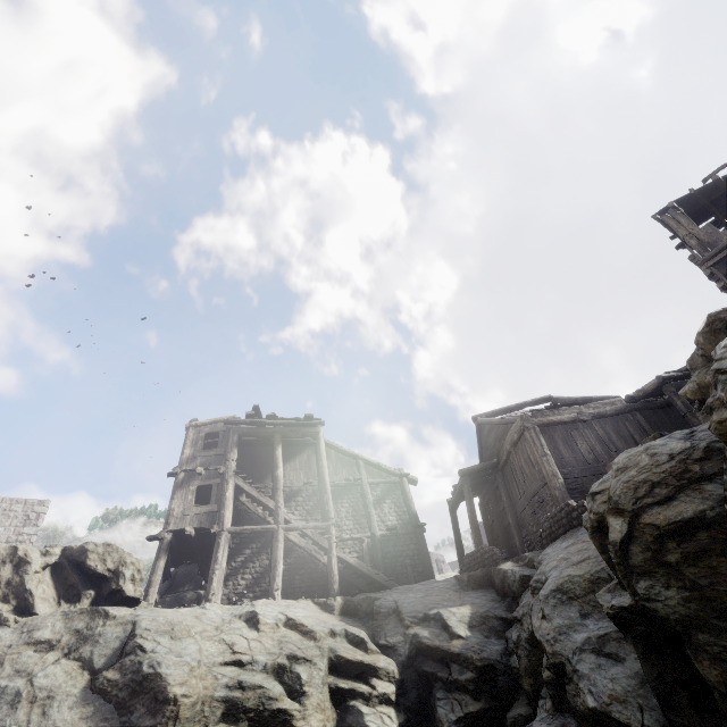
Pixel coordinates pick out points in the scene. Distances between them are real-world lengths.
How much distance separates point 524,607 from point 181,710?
7922 millimetres

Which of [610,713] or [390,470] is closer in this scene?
[610,713]

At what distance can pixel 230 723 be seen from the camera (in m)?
8.09

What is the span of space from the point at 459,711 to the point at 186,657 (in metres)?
6.80

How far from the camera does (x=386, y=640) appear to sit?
11.3m

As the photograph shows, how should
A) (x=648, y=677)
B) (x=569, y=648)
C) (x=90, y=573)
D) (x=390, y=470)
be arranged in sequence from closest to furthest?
1. (x=648, y=677)
2. (x=569, y=648)
3. (x=90, y=573)
4. (x=390, y=470)

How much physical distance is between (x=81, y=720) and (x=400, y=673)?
25.1ft

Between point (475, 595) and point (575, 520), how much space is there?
15.2ft

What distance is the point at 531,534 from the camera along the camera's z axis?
16.6 meters

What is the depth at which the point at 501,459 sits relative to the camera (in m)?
19.6

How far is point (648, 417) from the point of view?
16250 mm

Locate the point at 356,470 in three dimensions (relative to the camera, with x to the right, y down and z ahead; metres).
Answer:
(-0.43, 6.28, 21.28)

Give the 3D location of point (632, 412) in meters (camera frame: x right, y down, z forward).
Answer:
(12.13, 2.23, 16.41)

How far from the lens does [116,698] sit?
25.1 ft

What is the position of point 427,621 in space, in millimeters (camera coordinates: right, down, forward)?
(2040, 8215, 11555)

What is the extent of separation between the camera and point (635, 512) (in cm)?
460

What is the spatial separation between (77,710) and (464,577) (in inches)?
439

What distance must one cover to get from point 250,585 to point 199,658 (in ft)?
27.4

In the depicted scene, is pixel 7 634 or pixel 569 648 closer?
pixel 569 648

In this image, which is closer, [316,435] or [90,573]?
[90,573]

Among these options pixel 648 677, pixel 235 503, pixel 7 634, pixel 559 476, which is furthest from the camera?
pixel 235 503

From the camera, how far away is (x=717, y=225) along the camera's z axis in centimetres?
1414

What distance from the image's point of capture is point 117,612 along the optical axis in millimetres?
9359
